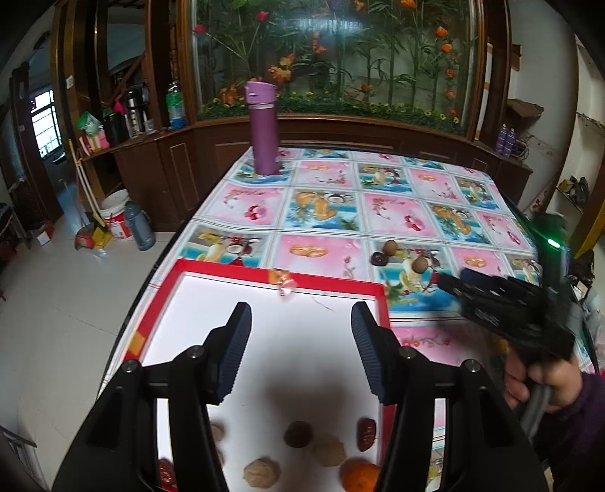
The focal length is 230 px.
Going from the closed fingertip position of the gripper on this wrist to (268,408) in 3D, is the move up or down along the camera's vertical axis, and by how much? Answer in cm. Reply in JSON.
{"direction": "down", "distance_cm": 10.9}

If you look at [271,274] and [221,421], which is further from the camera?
[271,274]

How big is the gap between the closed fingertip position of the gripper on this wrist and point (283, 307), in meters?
0.14

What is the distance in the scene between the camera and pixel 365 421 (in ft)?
0.52

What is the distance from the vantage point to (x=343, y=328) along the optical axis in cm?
24.1

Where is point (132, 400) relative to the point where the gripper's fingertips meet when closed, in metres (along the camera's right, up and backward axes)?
(-0.054, -0.014, 0.082)

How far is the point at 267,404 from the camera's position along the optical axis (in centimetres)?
17.8

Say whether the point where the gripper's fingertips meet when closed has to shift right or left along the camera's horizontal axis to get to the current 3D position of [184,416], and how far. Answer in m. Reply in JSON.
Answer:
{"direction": "left", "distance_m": 0.032}

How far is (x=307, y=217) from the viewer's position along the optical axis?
39.6 cm

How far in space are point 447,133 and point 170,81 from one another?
179.3 centimetres

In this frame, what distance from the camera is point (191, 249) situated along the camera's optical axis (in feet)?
1.07

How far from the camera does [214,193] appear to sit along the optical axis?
43.7 centimetres

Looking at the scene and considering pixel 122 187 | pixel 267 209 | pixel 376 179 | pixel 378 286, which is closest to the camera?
pixel 378 286

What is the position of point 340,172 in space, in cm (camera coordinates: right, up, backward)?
(9.7, 18.7, -53.5)

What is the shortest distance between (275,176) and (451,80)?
4.611ft

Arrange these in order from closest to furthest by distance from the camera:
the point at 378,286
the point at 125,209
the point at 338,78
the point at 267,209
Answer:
the point at 378,286 → the point at 267,209 → the point at 338,78 → the point at 125,209

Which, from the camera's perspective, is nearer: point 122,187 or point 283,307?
point 283,307

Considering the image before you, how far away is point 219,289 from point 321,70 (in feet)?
4.25

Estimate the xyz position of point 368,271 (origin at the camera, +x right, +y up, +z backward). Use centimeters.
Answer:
(9.4, -3.0, -30.8)

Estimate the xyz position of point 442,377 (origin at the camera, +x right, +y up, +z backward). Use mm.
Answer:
(53, -48, -65)

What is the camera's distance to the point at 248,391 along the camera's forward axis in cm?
18.6

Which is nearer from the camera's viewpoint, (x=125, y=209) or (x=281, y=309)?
(x=281, y=309)

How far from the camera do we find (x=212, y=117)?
117.3cm

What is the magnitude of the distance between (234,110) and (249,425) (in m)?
1.42

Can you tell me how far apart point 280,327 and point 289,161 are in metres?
0.47

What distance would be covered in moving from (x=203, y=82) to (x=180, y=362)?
1.53 metres

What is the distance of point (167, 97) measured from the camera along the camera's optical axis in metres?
0.98
